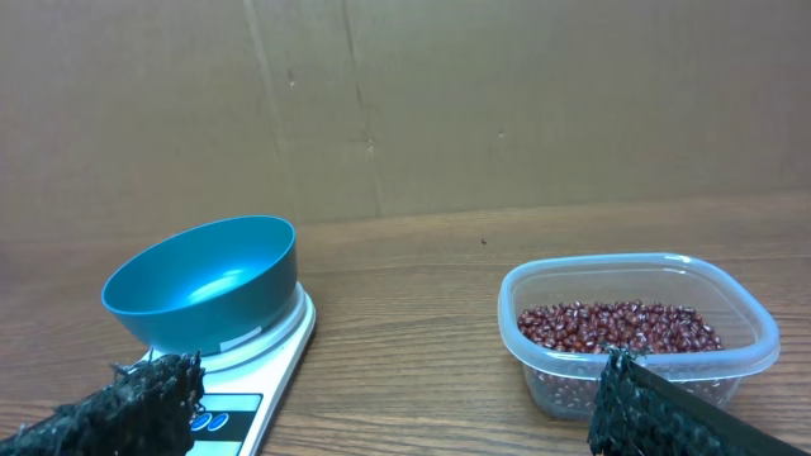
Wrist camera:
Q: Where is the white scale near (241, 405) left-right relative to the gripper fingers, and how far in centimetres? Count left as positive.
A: +12.4
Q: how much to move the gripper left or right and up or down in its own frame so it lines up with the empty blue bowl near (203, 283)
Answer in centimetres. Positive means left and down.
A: +21.5, +16.6
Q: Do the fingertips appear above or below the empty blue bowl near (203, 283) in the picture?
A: below
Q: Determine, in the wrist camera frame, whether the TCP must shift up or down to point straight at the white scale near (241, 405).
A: down
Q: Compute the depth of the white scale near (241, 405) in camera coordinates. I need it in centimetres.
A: 31.4
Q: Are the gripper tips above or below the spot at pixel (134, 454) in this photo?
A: above
